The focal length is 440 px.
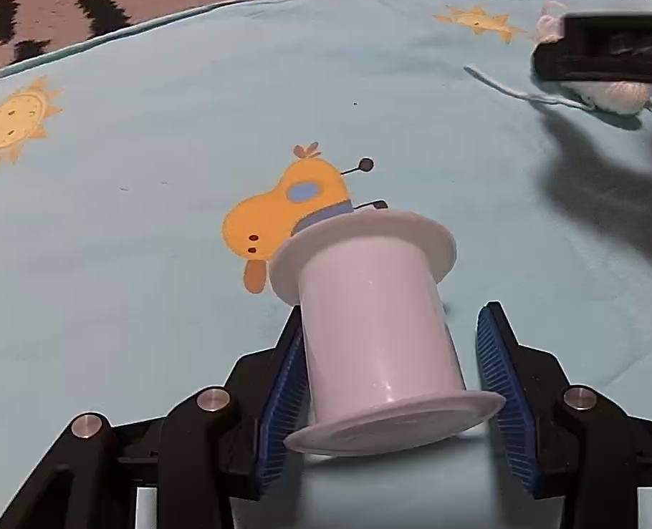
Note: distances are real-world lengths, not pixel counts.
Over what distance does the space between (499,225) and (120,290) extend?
5.17 inches

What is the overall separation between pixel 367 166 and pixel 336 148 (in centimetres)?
1.6

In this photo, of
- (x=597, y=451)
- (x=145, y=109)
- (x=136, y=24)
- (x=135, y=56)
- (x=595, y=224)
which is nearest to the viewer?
(x=597, y=451)

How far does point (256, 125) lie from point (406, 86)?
7.2cm

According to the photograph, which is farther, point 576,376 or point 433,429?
point 576,376

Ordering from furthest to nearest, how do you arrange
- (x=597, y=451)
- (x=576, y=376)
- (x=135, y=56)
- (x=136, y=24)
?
(x=136, y=24), (x=135, y=56), (x=576, y=376), (x=597, y=451)

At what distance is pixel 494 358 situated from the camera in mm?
97

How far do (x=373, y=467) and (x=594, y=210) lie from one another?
0.123m

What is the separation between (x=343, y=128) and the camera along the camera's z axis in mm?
176

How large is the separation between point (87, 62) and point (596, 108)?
0.951 ft

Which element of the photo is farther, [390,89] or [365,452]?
[390,89]

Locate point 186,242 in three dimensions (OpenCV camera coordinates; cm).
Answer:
(-4.8, -0.7, 14.7)

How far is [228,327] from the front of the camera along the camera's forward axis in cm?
12.9

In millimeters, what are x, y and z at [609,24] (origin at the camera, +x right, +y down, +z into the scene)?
(84, -71, 98)

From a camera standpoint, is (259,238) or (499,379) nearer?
(499,379)

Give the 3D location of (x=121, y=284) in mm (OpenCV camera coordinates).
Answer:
(-69, 8, 138)

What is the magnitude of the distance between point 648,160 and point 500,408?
6.12 inches

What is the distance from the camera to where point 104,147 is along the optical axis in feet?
0.575

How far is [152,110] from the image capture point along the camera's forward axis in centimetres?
18.8

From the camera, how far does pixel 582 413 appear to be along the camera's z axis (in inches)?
2.61

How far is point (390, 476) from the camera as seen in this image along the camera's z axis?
10.3 centimetres

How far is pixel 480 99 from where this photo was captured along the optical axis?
184 mm

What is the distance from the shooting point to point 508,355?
0.292 ft
